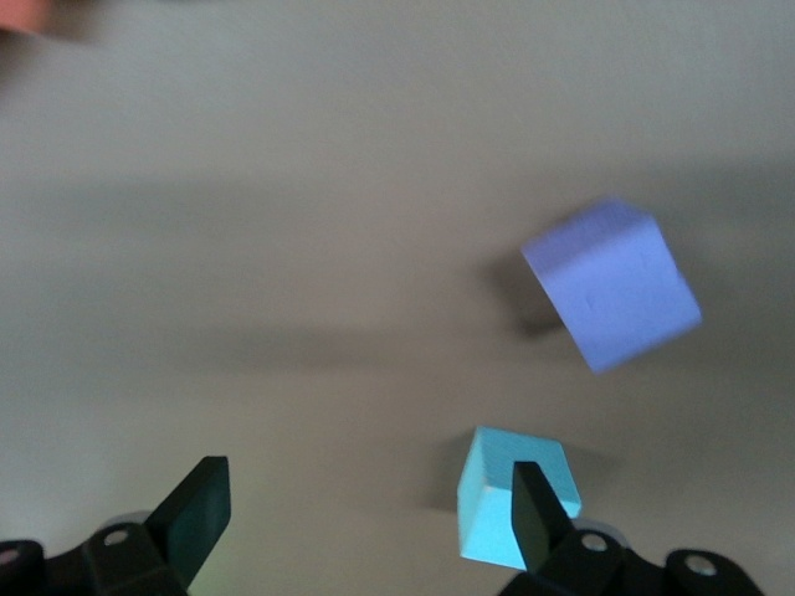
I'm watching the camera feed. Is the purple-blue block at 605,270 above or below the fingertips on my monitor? Above
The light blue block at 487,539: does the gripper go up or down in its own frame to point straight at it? Down
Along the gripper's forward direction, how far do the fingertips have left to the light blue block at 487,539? About 12.3 cm
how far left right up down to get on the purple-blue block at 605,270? 10.5 cm to the right; 7.2 cm up
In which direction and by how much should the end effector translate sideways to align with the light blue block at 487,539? 6.3 cm to the right
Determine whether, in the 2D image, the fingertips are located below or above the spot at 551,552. Above
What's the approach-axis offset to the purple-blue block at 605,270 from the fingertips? About 6.5 cm
